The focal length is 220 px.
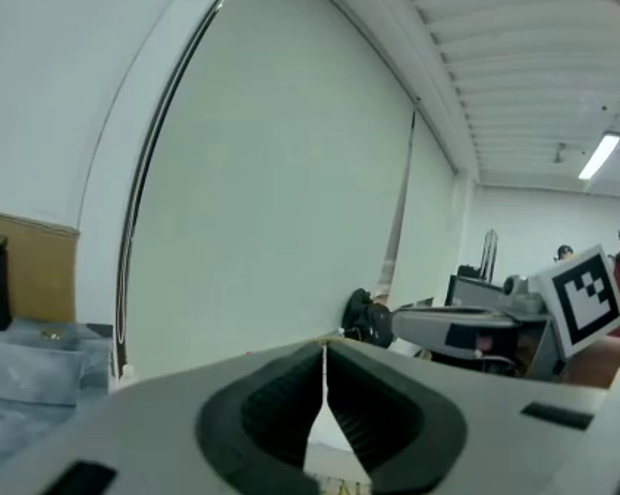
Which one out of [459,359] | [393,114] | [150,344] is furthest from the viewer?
[393,114]

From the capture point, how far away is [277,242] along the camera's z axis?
985mm

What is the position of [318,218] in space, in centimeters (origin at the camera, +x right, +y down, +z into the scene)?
(4.6, -15.0, 114.7)

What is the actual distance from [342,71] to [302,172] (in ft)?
2.33

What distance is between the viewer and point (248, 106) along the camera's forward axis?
0.75 meters

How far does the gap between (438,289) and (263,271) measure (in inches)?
115.54

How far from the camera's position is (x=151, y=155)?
55.8cm

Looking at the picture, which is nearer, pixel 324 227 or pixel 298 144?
pixel 298 144

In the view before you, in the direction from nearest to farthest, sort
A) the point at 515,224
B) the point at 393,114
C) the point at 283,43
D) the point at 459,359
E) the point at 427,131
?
the point at 459,359
the point at 283,43
the point at 393,114
the point at 427,131
the point at 515,224

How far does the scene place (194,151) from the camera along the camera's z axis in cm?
65.5

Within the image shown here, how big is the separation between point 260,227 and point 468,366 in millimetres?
849

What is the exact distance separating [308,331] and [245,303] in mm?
490

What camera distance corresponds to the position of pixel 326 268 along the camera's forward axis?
125.3 cm

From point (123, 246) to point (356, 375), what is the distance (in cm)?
68.2

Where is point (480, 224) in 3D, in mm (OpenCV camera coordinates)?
(2908, -358, 3176)

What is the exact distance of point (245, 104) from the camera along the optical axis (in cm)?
74.2

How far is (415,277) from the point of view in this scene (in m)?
2.26

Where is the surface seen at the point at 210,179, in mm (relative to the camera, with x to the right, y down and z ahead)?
(-349, -234, 715)

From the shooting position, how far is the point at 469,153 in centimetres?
257.9

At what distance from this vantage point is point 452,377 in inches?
2.61

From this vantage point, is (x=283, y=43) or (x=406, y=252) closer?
(x=283, y=43)

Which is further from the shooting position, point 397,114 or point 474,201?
point 474,201

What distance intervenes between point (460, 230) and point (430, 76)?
222.3 cm
